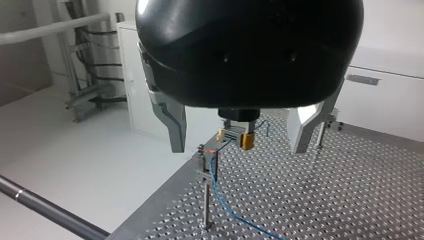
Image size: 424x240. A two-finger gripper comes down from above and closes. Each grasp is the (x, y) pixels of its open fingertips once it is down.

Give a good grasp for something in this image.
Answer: [[192, 164], [221, 159]]

